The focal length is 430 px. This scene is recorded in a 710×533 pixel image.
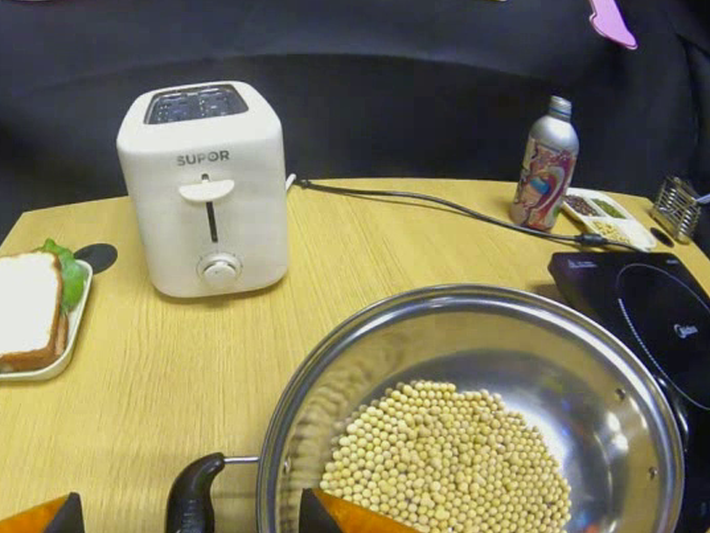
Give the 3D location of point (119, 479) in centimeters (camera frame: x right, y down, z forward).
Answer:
(-12.8, 14.1, 18.7)

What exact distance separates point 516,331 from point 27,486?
1.087ft

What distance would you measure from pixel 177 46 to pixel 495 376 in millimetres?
534

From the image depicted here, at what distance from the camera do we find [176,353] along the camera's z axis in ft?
0.914

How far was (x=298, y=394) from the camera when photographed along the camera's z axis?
0.635 ft

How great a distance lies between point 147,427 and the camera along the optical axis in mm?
222

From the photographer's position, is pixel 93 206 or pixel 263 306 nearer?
pixel 263 306

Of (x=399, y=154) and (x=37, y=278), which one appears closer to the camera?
(x=37, y=278)

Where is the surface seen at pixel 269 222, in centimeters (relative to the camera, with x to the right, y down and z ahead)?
(-6.3, -3.7, 31.1)

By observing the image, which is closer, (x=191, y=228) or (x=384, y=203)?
(x=191, y=228)

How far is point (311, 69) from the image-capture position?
534 millimetres

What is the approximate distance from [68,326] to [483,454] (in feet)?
1.061

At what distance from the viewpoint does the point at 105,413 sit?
0.730ft

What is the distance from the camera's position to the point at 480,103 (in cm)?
64.9

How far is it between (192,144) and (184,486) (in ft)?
0.752

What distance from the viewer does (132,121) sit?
275mm

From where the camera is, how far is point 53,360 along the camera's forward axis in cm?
23.2

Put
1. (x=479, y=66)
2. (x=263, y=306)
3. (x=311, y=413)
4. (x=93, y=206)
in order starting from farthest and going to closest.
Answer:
(x=479, y=66) → (x=93, y=206) → (x=263, y=306) → (x=311, y=413)

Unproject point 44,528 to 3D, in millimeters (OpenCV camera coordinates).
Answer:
(-84, 88, 75)

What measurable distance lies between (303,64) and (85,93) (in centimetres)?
29.3

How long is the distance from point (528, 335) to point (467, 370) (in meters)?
0.051

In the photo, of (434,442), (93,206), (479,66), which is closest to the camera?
(434,442)

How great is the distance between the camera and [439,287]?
260 millimetres
